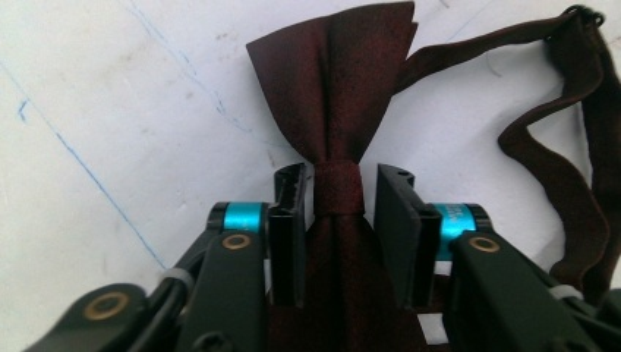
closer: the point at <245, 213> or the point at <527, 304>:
The point at <527, 304>
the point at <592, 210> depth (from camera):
100 millimetres
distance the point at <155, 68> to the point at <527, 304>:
134 millimetres
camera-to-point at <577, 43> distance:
105 millimetres
